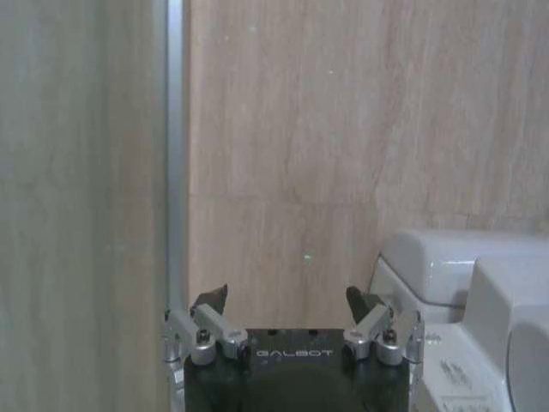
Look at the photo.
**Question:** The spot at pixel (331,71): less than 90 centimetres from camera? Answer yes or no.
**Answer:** Yes.

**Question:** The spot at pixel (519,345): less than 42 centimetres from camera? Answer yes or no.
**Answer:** Yes.

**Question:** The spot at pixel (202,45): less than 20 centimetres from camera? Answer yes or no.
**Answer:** No.

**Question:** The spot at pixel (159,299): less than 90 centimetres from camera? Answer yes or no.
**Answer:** Yes.

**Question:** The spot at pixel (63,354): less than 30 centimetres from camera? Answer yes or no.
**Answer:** No.

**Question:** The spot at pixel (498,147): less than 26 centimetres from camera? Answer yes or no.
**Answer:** No.

